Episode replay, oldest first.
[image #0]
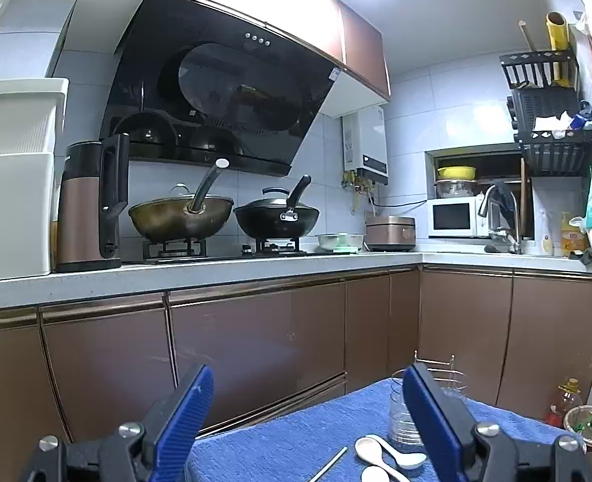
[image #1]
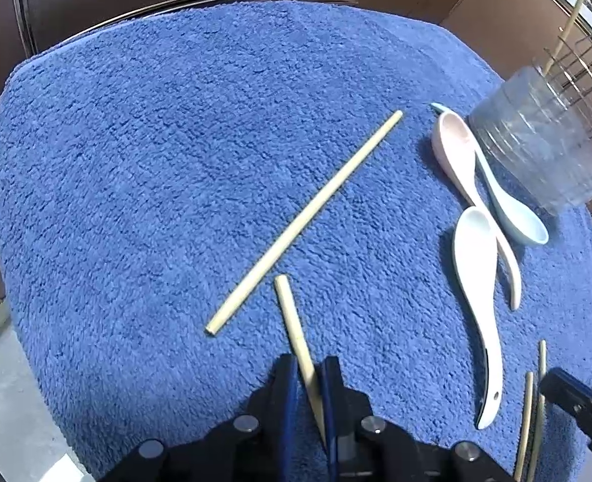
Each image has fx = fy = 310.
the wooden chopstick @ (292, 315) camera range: 12.4 cm.
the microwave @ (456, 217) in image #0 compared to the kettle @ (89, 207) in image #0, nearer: The kettle.
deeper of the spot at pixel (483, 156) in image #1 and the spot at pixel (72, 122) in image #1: The spot at pixel (483, 156) in image #1.
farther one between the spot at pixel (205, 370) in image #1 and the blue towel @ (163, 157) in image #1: The blue towel @ (163, 157) in image #1.
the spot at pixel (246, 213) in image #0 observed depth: 107.5 cm.
